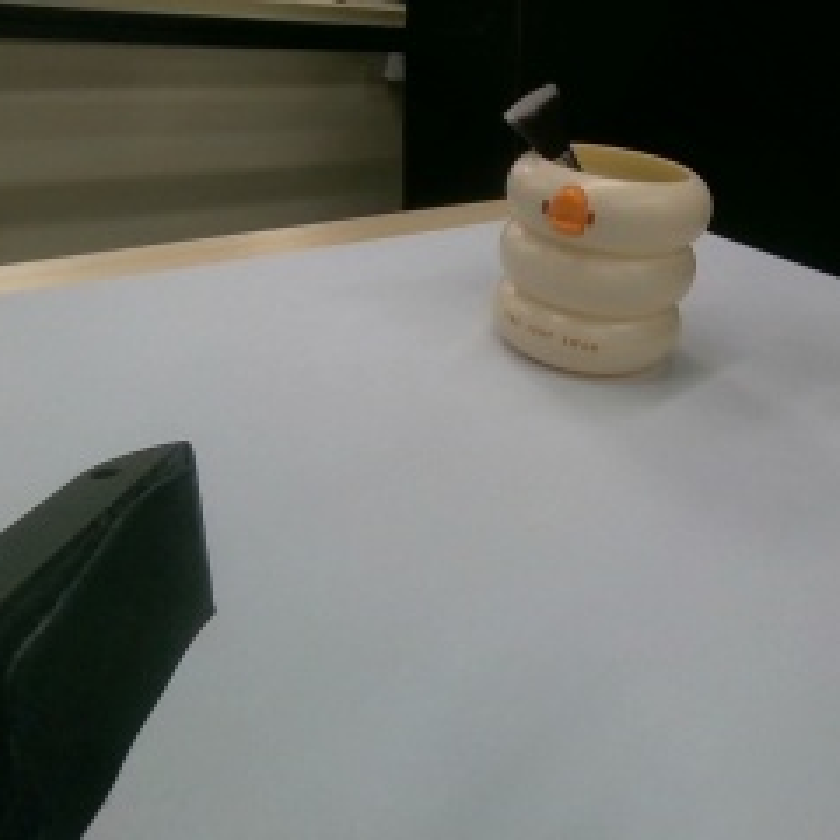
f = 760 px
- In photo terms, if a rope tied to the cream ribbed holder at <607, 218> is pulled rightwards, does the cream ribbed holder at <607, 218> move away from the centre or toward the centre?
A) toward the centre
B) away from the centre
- B
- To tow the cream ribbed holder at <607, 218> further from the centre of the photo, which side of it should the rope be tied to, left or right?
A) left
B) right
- B
